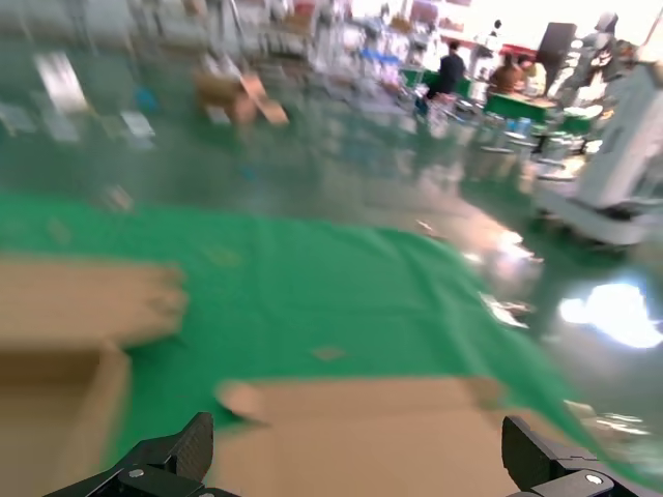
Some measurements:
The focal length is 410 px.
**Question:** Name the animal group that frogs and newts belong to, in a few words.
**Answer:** Amphibians

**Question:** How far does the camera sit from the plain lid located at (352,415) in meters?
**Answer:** 0.40

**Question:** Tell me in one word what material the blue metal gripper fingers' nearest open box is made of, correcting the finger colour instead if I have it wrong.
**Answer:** Black

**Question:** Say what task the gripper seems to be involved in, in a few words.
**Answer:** Possibly handling cardboard boxes

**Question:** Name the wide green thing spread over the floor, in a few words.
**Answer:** A green sheet or mat

